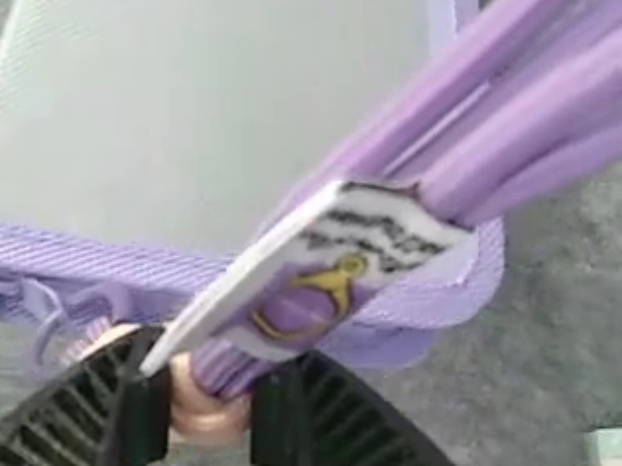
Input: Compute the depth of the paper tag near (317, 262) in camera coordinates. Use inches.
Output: The paper tag near (317, 262) sits about 3.7 inches away.
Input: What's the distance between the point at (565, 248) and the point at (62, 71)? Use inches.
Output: Looks like 6.1 inches.
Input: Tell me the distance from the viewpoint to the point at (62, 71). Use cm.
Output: 20.9 centimetres, roughly.
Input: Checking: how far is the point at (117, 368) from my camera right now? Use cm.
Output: 12.0 centimetres from the camera.
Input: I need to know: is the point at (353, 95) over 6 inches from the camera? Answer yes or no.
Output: Yes
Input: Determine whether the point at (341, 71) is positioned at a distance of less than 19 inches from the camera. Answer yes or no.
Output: Yes
